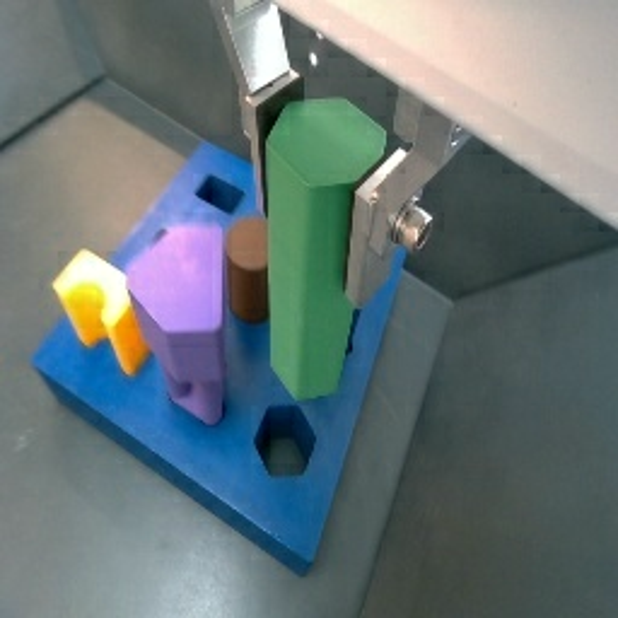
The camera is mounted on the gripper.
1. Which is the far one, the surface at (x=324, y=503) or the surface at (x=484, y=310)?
Of the surface at (x=324, y=503) and the surface at (x=484, y=310), the more remote from the camera is the surface at (x=484, y=310).
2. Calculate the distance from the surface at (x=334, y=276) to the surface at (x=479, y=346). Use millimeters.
distance from the surface at (x=334, y=276) to the surface at (x=479, y=346) is roughly 246 millimetres
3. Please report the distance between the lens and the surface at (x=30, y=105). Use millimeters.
The surface at (x=30, y=105) lies at roughly 455 millimetres from the camera.
